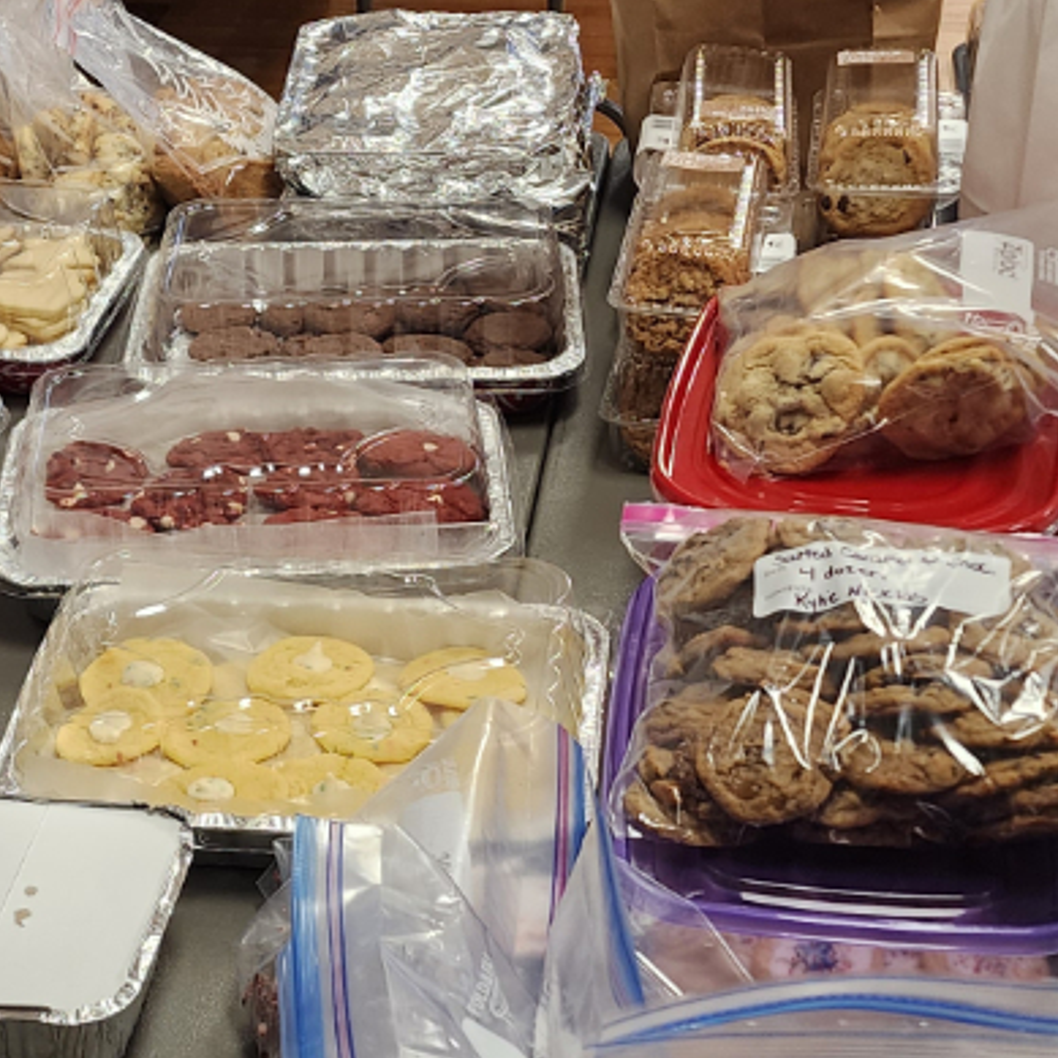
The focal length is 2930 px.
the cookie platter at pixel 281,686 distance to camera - 1.5 metres
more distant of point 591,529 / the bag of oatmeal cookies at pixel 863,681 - Point 591,529
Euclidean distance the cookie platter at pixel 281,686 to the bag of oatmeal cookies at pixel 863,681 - 0.4 metres
